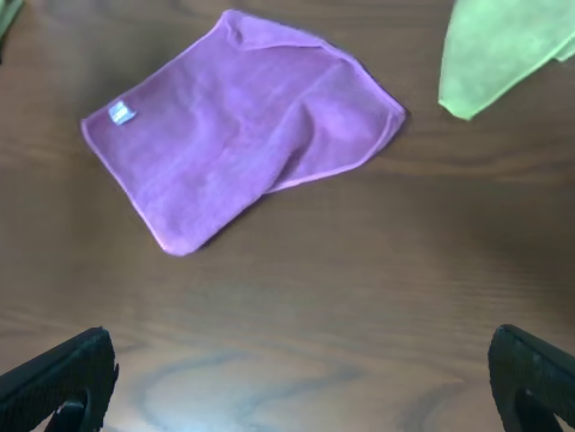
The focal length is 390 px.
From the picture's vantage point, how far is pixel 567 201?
340 millimetres

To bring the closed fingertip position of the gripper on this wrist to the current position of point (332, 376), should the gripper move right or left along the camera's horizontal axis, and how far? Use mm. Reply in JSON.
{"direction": "right", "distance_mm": 36}

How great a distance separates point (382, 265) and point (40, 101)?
0.46 meters

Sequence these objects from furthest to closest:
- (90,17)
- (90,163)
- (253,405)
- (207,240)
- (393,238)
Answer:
(90,17) > (90,163) > (207,240) > (393,238) > (253,405)

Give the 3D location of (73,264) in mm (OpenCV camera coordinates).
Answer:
(-219, 50, 402)

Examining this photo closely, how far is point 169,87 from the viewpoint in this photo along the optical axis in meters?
0.46

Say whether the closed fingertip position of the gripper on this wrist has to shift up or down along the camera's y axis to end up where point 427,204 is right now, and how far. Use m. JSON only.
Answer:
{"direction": "up", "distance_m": 0.045}

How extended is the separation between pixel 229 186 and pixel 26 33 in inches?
16.11

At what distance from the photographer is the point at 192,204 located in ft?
1.30

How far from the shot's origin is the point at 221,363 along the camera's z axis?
13.50 inches

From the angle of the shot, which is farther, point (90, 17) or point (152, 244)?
point (90, 17)

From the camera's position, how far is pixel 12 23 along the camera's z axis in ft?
1.83

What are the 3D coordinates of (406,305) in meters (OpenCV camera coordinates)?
(0.103, 0.077, 0.333)

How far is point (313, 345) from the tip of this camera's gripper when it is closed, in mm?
253

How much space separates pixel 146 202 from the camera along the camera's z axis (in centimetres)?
40.9

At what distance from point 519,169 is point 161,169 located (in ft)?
1.18

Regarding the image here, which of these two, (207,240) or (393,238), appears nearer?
(393,238)

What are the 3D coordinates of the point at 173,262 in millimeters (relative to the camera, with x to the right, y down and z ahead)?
(-112, 45, 385)

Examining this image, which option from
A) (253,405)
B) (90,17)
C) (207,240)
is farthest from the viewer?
(90,17)

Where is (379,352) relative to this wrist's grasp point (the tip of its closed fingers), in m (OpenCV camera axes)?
(0.075, 0.079, 0.229)

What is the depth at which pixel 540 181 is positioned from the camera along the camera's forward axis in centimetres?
35.0

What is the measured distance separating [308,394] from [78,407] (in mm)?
266

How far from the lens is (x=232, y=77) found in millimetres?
452

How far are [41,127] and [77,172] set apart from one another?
0.09 metres

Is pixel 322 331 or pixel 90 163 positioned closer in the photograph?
pixel 322 331

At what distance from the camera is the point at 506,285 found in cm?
32.4

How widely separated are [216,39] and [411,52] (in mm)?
231
